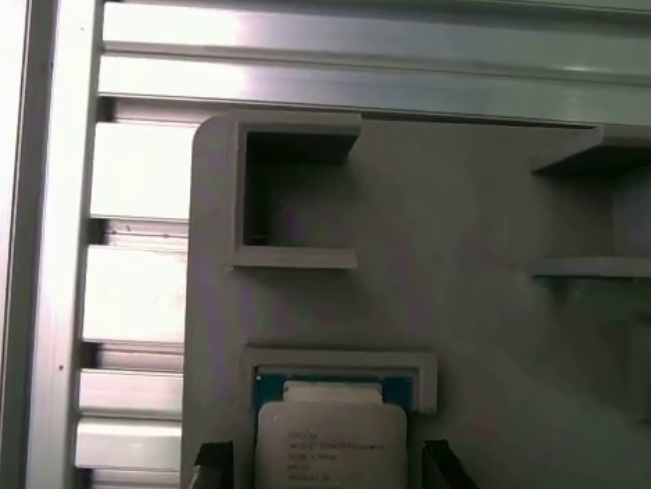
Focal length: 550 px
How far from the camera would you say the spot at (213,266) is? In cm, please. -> Roughly 17.1 centimeters.
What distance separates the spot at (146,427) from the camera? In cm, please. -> Roughly 17.4 centimeters.
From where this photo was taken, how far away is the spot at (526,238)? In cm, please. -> Roughly 18.0 centimeters.
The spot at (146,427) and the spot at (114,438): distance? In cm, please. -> Roughly 1.1 centimeters.
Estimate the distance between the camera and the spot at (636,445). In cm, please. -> Roughly 18.0 centimeters.
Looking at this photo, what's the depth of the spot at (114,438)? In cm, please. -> Roughly 17.3 centimeters.
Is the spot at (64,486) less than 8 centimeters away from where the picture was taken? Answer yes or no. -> No.
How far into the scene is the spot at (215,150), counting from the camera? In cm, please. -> Roughly 17.3 centimeters.
